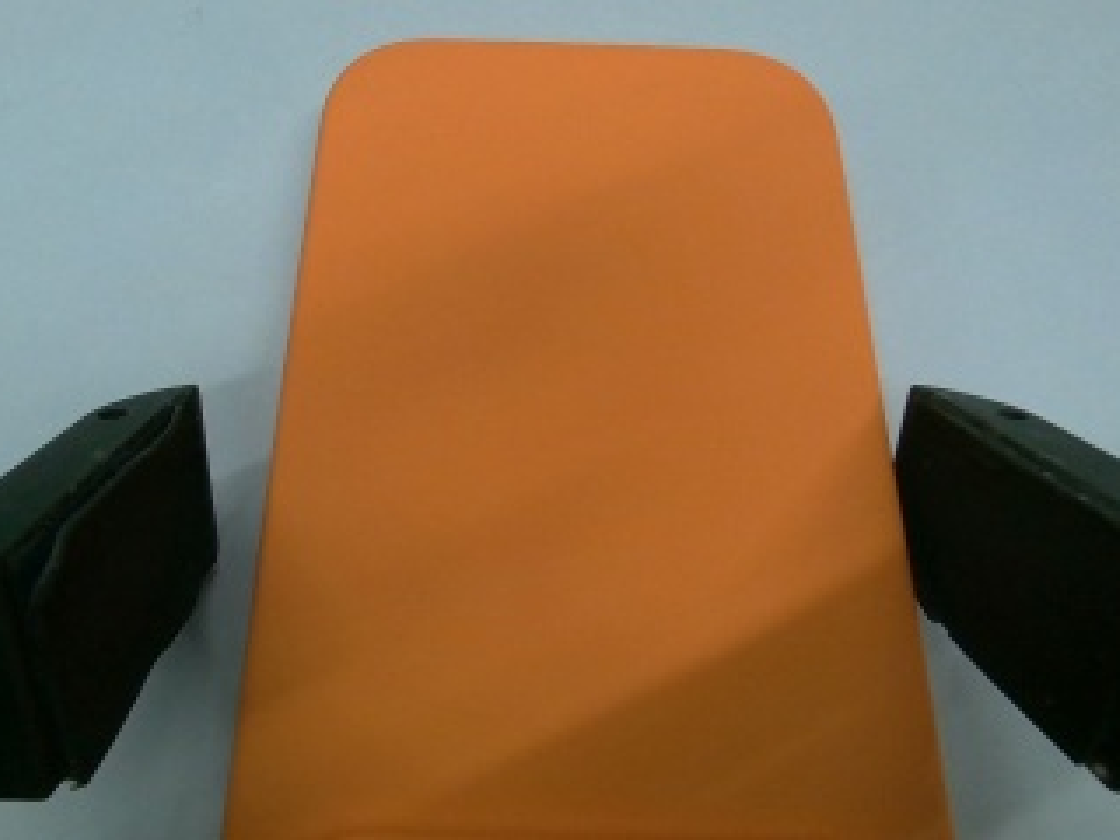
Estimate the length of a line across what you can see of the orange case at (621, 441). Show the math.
Physical size ≈ 6.8 cm
Endpoints: (278, 441), (883, 441)
Apparent size = 883 − 278 = 605 px
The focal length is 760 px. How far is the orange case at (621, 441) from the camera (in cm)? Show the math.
Depth = focal length × physical size ÷ apparent size = 760 × 6.8 ÷ 605 = 8.5 cm
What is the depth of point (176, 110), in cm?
12.3
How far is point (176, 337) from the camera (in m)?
0.108
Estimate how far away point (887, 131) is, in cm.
12.4
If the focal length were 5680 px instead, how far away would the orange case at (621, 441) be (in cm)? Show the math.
Depth = focal length × physical size ÷ apparent size = 5680 × 6.8 ÷ 605 = 63.8 cm
